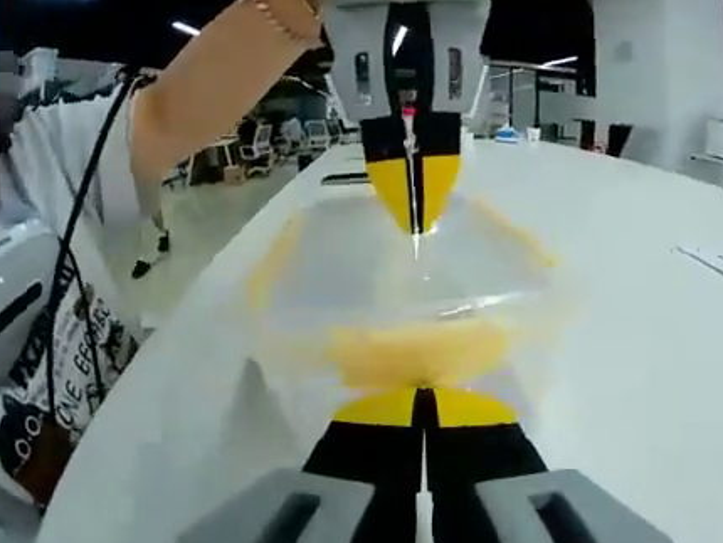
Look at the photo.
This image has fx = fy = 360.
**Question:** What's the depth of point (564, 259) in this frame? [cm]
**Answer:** 32.3 cm

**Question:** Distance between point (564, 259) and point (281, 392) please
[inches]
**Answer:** 11.6 in

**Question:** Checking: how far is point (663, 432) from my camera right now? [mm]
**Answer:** 119 mm

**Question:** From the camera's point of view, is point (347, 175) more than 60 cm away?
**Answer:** Yes

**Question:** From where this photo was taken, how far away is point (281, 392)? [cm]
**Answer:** 20.2 cm

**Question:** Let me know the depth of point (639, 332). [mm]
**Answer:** 196 mm

